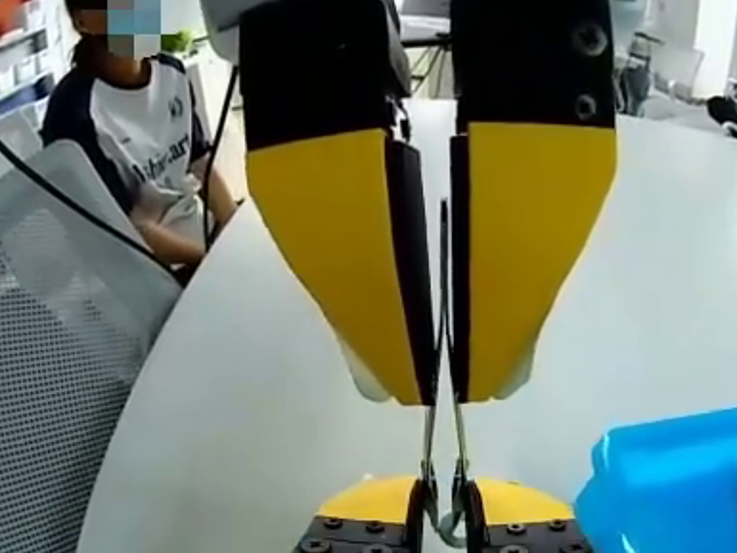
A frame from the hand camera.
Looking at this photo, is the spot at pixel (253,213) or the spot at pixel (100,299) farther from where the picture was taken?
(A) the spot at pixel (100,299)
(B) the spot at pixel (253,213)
B
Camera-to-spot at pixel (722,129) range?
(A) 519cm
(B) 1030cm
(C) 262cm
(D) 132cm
D
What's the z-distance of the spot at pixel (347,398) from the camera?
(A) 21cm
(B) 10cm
A
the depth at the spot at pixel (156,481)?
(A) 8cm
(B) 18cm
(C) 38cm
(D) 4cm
B
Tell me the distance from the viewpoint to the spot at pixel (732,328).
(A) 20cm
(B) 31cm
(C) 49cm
A
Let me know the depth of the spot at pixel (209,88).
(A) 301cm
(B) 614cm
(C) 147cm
A
